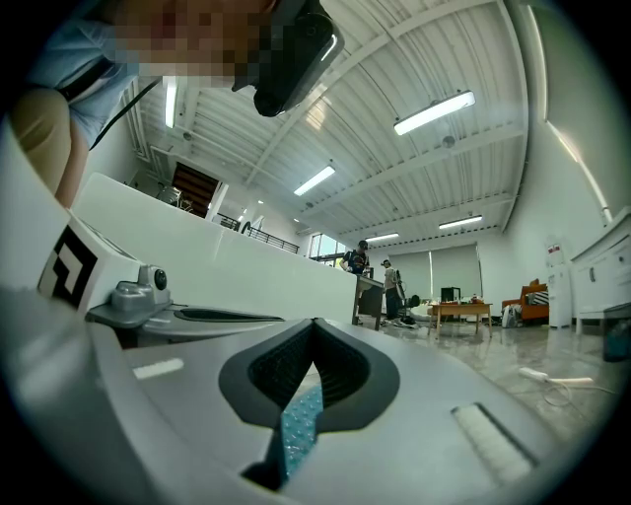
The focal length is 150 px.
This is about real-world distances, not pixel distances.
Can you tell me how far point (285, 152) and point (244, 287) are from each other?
321.4 centimetres

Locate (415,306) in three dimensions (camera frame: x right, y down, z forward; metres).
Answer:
(3.323, 1.888, 4.157)

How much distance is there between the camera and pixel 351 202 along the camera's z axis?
12.926 ft

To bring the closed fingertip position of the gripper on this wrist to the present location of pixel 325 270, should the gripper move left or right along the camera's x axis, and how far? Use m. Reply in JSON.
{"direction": "right", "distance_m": 0.068}

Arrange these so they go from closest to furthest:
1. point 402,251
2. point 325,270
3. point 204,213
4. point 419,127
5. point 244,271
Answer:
point 244,271
point 325,270
point 419,127
point 204,213
point 402,251

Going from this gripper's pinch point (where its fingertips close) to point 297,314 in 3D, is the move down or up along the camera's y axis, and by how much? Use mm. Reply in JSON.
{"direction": "down", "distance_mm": 234}

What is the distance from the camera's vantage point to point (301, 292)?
0.65 m

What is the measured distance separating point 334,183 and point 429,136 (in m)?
2.21

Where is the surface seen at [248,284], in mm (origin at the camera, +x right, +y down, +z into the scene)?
(-240, 131, 513)

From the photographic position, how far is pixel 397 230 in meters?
4.61

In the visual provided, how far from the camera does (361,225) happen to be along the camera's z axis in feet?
16.04

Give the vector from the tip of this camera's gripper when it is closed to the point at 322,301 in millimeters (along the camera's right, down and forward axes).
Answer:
(51, 213, 622)

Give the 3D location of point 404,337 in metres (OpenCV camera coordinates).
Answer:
(1.155, 1.138, 1.563)

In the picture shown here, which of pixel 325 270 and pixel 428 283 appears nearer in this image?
pixel 325 270

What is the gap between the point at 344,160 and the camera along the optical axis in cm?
273.9

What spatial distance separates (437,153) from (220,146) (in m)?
4.48

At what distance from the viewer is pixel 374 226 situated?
186.46 inches

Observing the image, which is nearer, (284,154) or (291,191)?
(284,154)

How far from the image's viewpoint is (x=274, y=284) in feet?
1.90

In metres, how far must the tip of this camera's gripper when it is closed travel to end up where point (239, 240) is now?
0.49

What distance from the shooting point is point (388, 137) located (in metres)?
2.05

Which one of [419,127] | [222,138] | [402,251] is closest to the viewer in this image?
[419,127]

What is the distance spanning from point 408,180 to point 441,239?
3.07 meters

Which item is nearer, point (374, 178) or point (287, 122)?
point (287, 122)

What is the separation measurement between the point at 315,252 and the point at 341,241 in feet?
3.58

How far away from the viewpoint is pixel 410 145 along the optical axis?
2046 mm

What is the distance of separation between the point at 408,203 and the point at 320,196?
236.1cm
